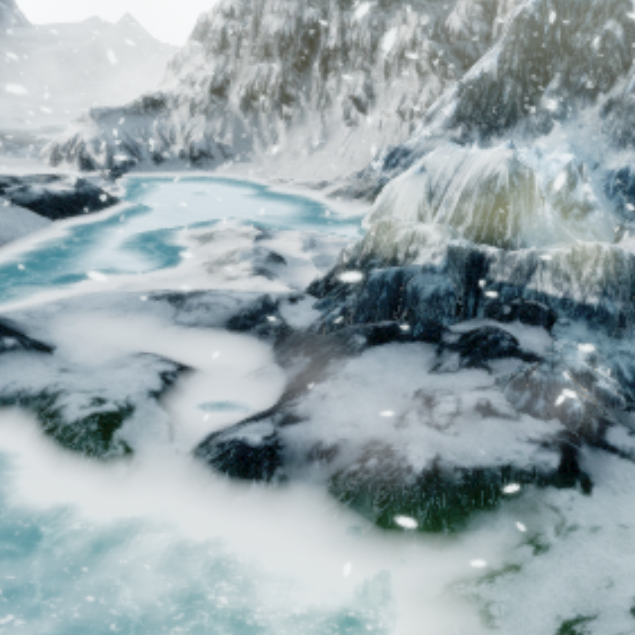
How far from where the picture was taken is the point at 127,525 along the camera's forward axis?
191 inches

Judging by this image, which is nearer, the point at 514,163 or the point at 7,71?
the point at 514,163

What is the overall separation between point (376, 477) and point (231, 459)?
1.01 m

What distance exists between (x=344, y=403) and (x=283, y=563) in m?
1.36

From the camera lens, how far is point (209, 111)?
59.5ft

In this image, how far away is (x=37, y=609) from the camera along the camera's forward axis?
437cm

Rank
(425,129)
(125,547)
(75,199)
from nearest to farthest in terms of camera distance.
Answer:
(125,547), (75,199), (425,129)

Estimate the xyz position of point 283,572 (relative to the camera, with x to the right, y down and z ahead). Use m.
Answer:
(-0.15, 1.46, 4.31)

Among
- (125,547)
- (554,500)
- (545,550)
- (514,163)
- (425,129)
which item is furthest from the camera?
(425,129)

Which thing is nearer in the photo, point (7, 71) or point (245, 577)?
point (245, 577)

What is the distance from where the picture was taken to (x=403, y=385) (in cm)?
557

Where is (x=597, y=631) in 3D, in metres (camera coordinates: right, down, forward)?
(1.35, 1.51, 3.32)

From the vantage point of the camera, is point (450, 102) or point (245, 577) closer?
point (245, 577)

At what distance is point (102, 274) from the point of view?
9.68m

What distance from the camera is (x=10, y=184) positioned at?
515 inches

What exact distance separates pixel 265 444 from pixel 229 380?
1.53 metres

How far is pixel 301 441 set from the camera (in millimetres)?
5067

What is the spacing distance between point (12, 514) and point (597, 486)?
3.76 m

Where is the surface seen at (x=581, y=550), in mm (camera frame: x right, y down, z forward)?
(1515, 1330, 3942)

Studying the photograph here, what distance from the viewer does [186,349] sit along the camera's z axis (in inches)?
283

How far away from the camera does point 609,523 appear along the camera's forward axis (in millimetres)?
4148

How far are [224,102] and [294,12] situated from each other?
3.18m

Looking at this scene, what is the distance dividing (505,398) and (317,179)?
12.0 meters
